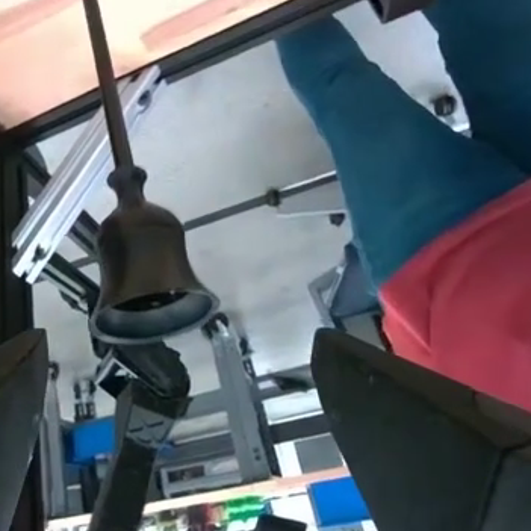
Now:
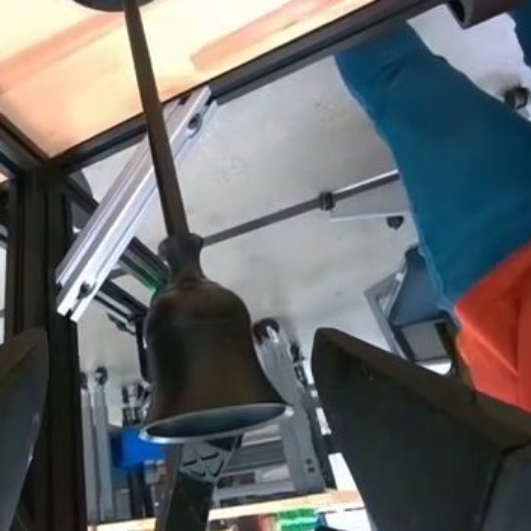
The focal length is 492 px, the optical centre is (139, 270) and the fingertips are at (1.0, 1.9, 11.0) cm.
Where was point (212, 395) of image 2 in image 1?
[148, 281]
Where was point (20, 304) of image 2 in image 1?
out of view
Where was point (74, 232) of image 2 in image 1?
[29, 201]
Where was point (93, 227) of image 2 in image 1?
[47, 195]
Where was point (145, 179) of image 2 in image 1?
[97, 151]
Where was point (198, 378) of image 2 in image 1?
[137, 267]
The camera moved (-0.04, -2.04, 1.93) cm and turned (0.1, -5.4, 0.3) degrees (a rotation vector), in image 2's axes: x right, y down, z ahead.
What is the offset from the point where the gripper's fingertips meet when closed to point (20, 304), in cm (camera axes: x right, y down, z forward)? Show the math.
Match in image 1: out of view, so can't triangulate
Depth ≈ 26.3 cm
Right of the camera = (x − centre x) × depth / focal length = (20 − 139) × 26.3 / 492 = -6.4 cm
Down from the camera = (y − centre y) × depth / focal length = (304 − 270) × 26.3 / 492 = 1.8 cm
From the fingertips = (right, down, depth) − fingertips = (-6.4, 1.8, 26.3) − (1.0, 1.9, 11.0) = (-7.4, -0.1, 15.3) cm
If I closed now, would that point be between the fingertips? no
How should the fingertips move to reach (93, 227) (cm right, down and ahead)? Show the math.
Match in image 1: (47, 195)
Lens distortion: small
Corrected for the turn = (47, 195) rotated by (-0.1, 5.4, -0.3) degrees = (94, 197)
Disparity in y = 197 − 227 = -30 px
Pixels from centre = 197 − 270 = -73 px
Depth = (focal length × move down − pixels from centre × move ahead) / disparity = (492 × (-2.04) − (-73) × 1.93) / (-30) = (-1003.68 − (-140.89)) / (-30) = -862.79 / (-30) = 28.8 cm
Right of the camera = (x − centre x) × depth / focal length = (93 − 139) × 28.8 / 492 = -2.7 cm
Down from the camera = (y − centre y) × depth / focal length = (227 − 270) × 28.8 / 492 = -2.5 cm
From the fingertips = (right, down, depth) − fingertips = (-2.7, -2.5, 28.8) − (1.0, 1.9, 11.0) = (-3.7, -4.4, 17.8) cm
If I closed now, would that point be between the fingertips? no
